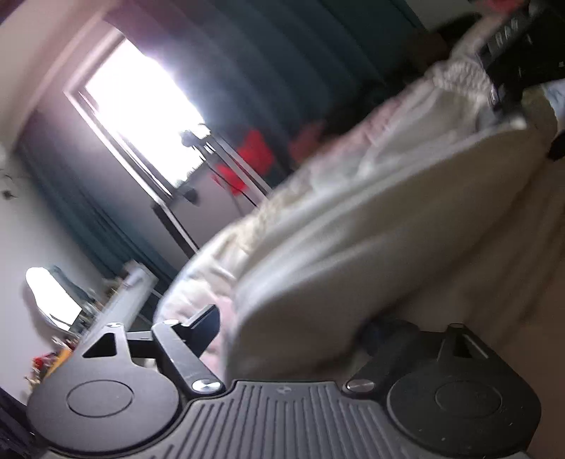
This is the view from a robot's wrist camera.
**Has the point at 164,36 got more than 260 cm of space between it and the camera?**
No

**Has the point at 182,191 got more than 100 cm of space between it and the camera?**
Yes

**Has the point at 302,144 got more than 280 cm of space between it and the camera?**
No

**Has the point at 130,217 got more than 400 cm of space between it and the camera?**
No

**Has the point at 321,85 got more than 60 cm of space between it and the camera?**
Yes

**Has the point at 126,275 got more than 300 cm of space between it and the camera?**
No

